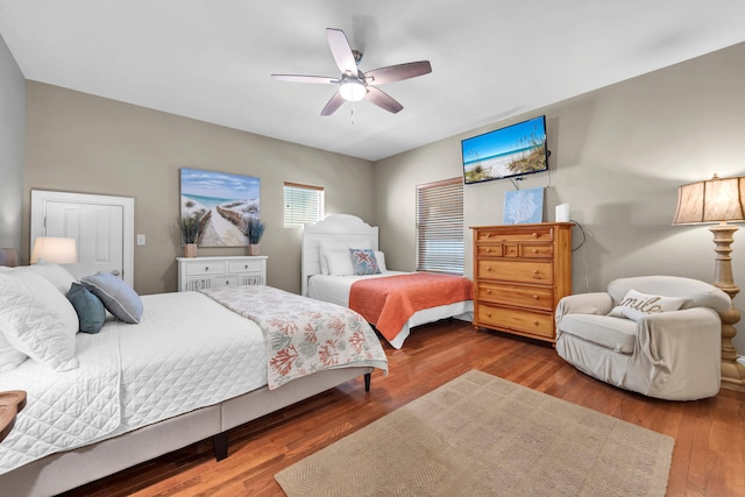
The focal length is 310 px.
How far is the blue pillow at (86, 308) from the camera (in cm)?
164.8
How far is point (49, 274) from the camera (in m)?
1.846
